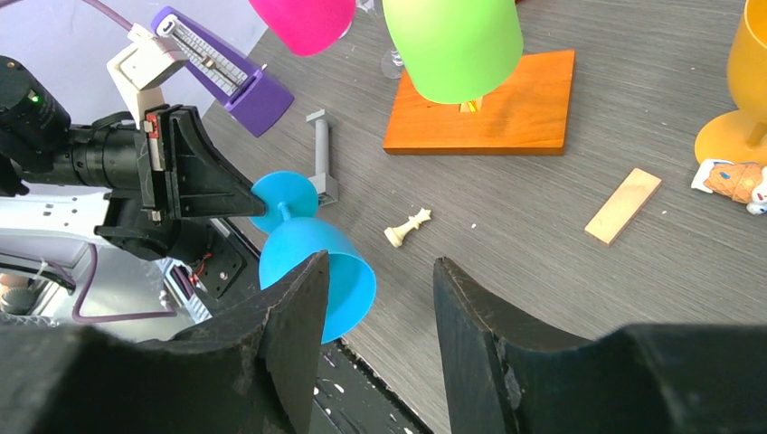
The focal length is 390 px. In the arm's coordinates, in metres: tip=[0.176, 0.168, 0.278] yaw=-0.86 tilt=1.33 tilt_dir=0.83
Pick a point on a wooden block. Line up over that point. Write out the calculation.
Wooden block: pixel (629, 198)
Going straight down, the gripper lands at: (510, 338)
Gap right in the picture ≈ 0.124 m
Gap up in the picture ≈ 0.115 m
Picture right, in the arm's axes = (cos(yaw), sin(yaw)) = (cos(-0.86), sin(-0.86)) = (0.652, -0.758)
Picture up, in the arm's axes = (-sin(yaw), cos(yaw)) = (0.758, 0.652)
Move = gap right × picture right + gap up × picture up = 0.124 × (0.652, -0.758) + 0.115 × (0.758, 0.652) = (0.168, -0.019) m
New position = tip + move = (0.176, 0.168) + (0.168, -0.019) = (0.344, 0.149) m
Length of the move = √(0.168² + (-0.019)²) = 0.169 m
Lined up to begin with (within 0.02 m)? 0.169 ≥ 0.02, so no
